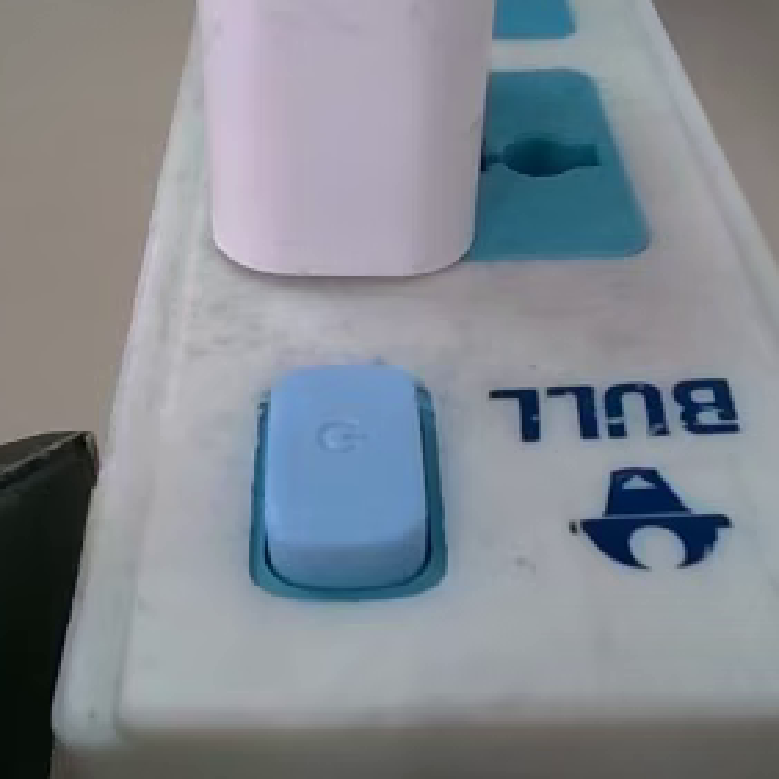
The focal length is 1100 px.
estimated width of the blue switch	1.1 centimeters.
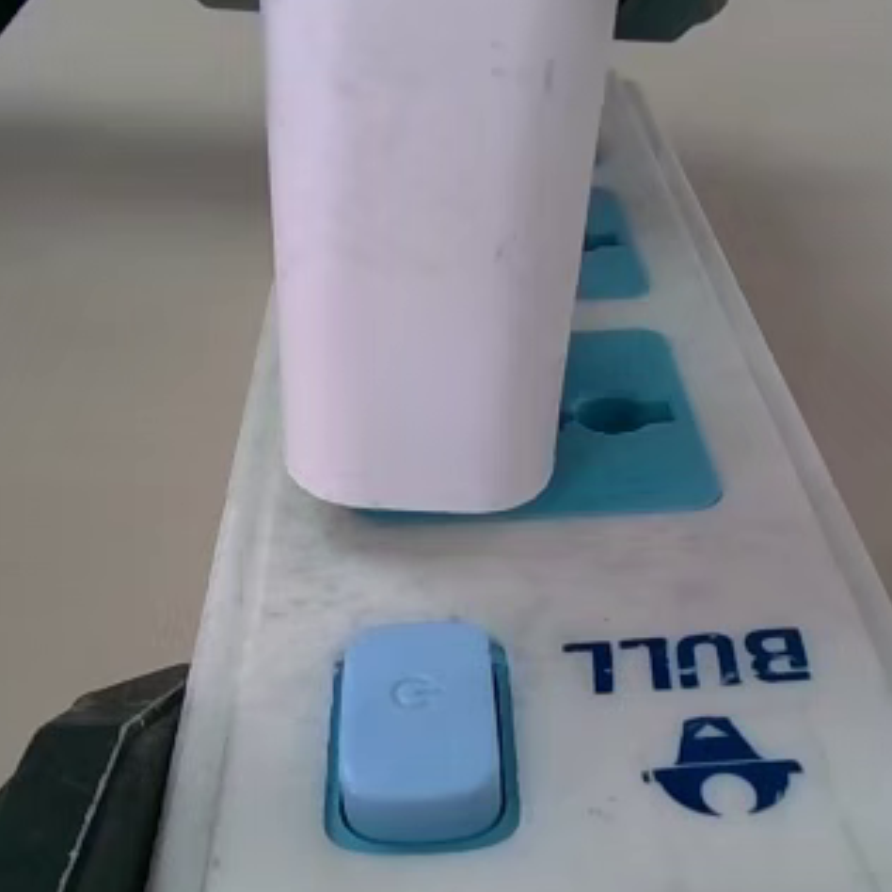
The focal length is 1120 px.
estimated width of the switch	1.0 centimeters.
